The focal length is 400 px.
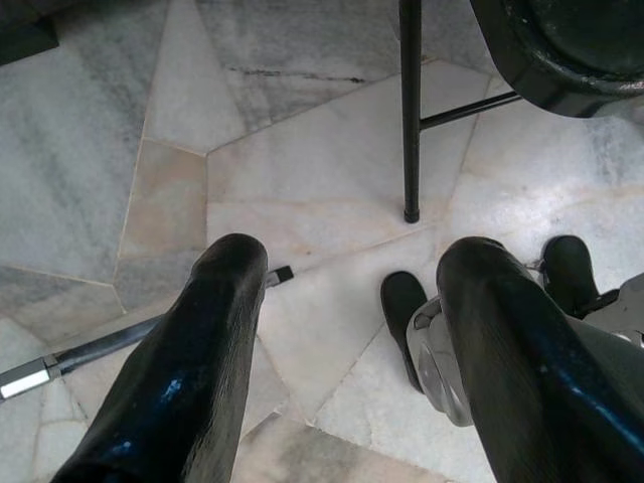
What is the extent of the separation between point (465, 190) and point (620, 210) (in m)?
0.22

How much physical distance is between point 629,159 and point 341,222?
42.5cm

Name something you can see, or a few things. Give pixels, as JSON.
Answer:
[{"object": "floor", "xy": [301, 191]}]

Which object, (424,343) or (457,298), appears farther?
(424,343)

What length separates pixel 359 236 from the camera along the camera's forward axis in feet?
1.97

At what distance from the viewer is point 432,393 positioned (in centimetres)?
35.8

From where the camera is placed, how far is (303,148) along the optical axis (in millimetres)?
616

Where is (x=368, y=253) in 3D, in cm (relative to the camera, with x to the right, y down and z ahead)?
(6.9, 1.3, 60.0)

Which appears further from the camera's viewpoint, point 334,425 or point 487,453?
point 334,425

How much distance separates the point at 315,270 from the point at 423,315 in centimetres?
23.1

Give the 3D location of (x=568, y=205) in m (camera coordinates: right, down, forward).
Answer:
(0.356, -0.056, 0.582)

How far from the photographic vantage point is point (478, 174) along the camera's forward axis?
1.936 feet

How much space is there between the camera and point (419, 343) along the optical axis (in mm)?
400

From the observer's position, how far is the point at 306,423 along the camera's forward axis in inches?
22.60

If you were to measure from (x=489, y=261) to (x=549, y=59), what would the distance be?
0.12 meters

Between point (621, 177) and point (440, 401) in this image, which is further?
point (621, 177)

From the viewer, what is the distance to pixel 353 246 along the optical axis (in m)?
0.60

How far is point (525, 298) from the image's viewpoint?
70 mm
